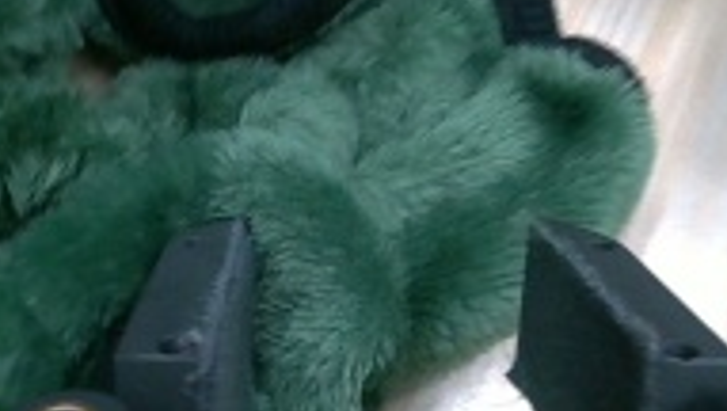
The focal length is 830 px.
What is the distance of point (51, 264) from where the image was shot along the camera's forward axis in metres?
0.090

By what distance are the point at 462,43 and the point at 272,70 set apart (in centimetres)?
3.2

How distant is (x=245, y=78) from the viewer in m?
0.123

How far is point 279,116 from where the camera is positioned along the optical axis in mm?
119

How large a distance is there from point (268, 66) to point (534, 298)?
5.5 cm

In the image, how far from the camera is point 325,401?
0.096m

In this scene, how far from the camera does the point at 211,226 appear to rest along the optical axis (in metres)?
0.090

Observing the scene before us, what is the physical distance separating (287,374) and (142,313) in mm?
25

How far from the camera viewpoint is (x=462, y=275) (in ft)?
0.407

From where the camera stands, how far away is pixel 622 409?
7.5 centimetres

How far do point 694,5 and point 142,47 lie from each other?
0.416 ft

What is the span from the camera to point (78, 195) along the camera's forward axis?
0.100m

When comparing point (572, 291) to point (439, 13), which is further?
point (439, 13)

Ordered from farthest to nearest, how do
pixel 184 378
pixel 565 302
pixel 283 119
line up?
pixel 283 119
pixel 565 302
pixel 184 378

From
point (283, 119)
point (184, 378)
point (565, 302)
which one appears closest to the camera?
point (184, 378)

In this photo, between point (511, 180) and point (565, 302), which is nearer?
point (565, 302)

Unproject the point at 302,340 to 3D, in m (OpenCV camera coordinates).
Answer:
(-0.007, 0.015, 0.094)

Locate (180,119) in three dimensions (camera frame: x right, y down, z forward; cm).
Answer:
(-2.7, -1.2, 11.9)

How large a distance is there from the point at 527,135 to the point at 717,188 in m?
0.053

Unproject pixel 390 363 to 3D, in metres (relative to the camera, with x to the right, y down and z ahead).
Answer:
(0.004, 0.023, 0.122)

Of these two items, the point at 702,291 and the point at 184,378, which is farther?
the point at 702,291

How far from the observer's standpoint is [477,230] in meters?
0.126

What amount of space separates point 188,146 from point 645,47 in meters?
0.116
